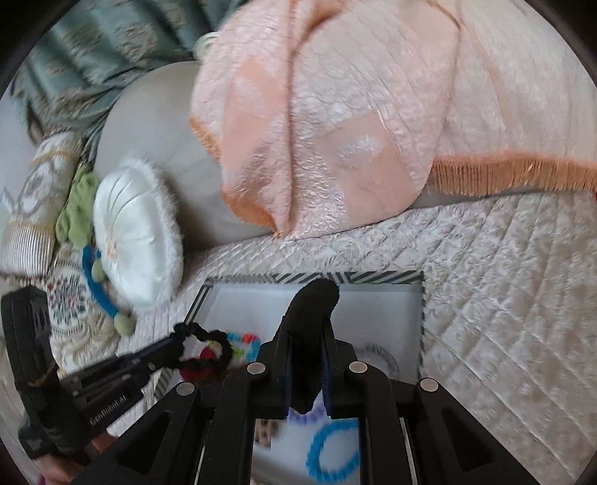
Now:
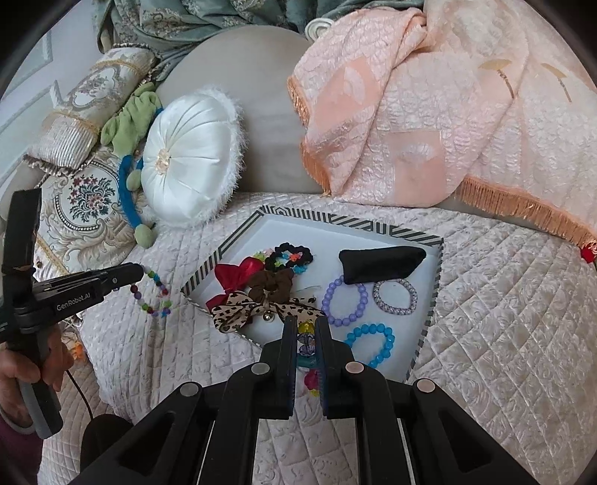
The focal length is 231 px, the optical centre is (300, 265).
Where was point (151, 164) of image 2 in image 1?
[105, 253]
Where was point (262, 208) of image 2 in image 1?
[209, 279]
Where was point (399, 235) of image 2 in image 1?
[362, 280]
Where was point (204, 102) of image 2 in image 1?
[124, 176]
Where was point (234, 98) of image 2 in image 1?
[150, 161]
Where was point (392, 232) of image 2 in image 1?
[351, 279]
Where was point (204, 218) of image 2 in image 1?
[165, 297]
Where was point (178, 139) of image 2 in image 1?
[113, 225]
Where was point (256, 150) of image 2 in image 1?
[192, 206]
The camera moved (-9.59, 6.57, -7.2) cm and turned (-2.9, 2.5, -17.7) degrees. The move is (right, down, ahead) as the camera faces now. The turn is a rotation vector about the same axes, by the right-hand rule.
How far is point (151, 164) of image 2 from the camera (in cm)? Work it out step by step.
In image 1: (105, 253)
Lens distortion: too large to triangulate
Estimated depth ~ 50.8 cm
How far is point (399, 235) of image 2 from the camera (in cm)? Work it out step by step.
In image 1: (362, 280)
Lens distortion: too large to triangulate
Estimated depth ~ 31.2 cm
